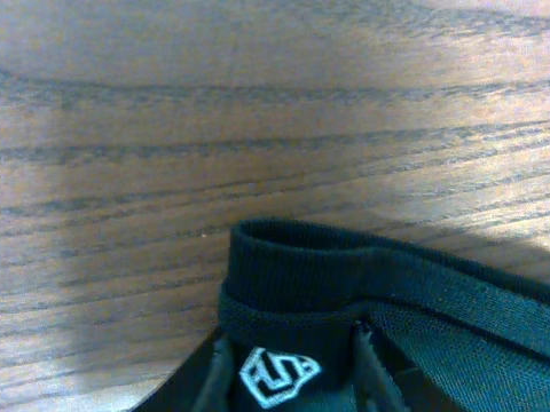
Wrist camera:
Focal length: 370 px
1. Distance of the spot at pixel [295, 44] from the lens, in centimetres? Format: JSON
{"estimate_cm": 9.2}
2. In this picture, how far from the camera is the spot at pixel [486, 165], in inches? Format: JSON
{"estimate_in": 3.9}
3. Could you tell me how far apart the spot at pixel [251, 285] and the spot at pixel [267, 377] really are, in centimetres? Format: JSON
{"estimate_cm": 2.2}
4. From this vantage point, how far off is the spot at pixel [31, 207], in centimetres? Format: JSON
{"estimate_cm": 9.2}
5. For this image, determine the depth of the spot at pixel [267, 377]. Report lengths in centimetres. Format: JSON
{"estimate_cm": 8.5}
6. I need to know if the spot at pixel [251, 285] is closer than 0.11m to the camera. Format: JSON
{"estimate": true}
